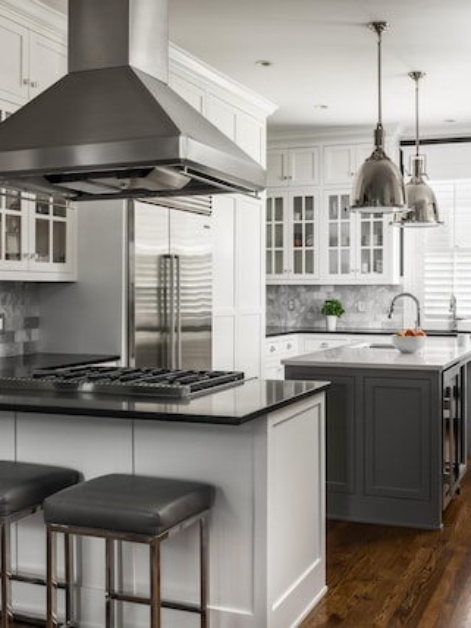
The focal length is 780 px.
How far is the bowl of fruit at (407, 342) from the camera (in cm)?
488.7
